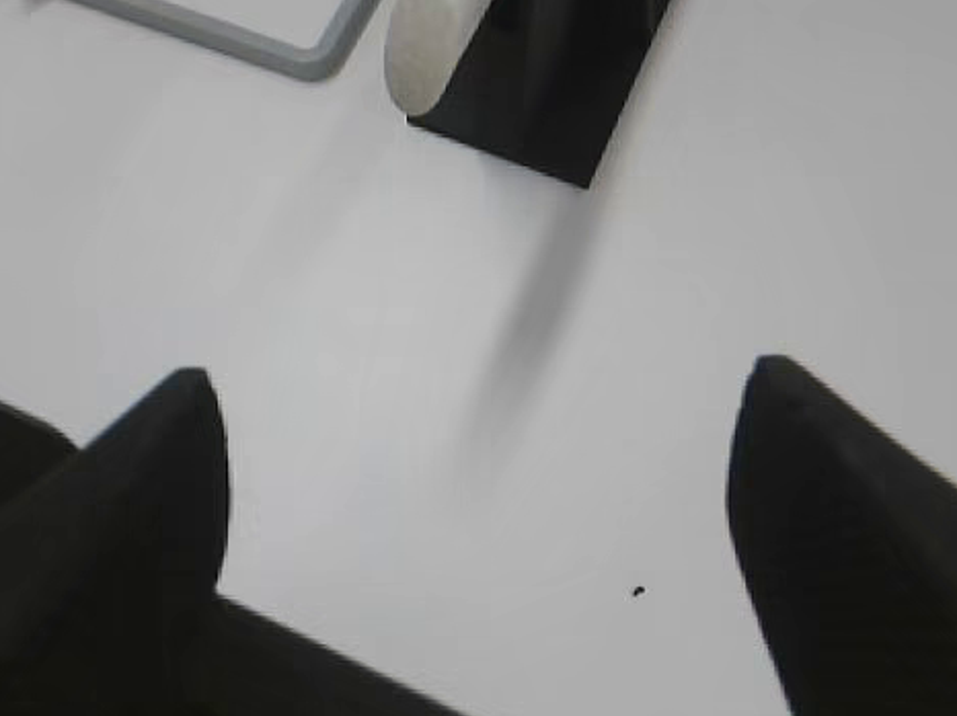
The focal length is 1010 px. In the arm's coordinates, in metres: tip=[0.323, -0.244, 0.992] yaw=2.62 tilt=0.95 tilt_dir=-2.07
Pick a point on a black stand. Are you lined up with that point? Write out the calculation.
Black stand: pixel (547, 70)
Where the gripper would land, going straight down: (502, 673)
Gap right in the picture ~ 0.022 m
Gap up in the picture ~ 0.204 m
Picture right, in the arm's axes = (cos(yaw), sin(yaw)) = (cos(2.62), sin(2.62)) = (-0.867, 0.498)
Picture up, in the arm's axes = (-sin(yaw), cos(yaw)) = (-0.498, -0.867)
Move = gap right * picture right + gap up * picture up = 0.022 * (-0.867, 0.498) + 0.204 * (-0.498, -0.867) = (-0.121, -0.166) m
Target = tip + move = (0.323, -0.244) + (-0.121, -0.166) = (0.202, -0.410) m
Distance to move = sqrt((-0.121)**2 + (-0.166)**2) = 0.205 m
Lined up (within 0.02 m)? 0.205 >= 0.02, so no
